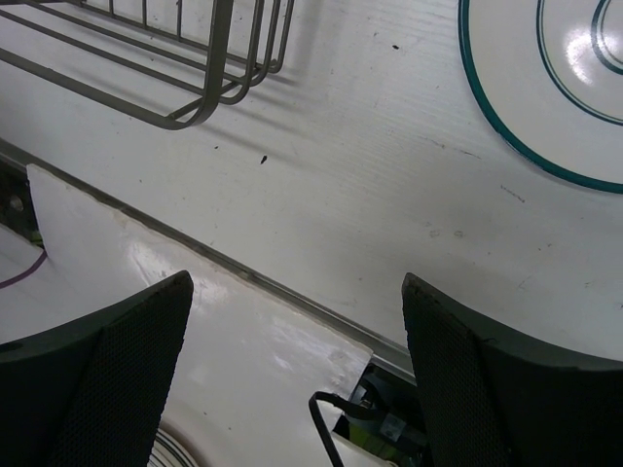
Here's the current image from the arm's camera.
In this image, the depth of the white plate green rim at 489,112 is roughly 194 mm.
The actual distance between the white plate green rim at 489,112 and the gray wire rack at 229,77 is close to 145 mm.
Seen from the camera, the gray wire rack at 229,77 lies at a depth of 222 mm.
